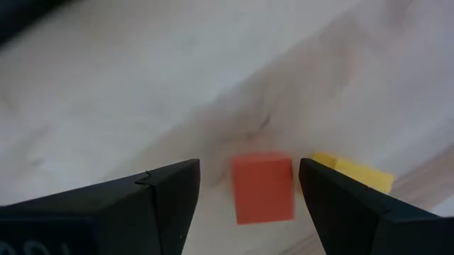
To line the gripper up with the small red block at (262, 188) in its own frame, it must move 0.9cm down.
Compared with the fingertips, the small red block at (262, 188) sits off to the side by 0.6cm right.
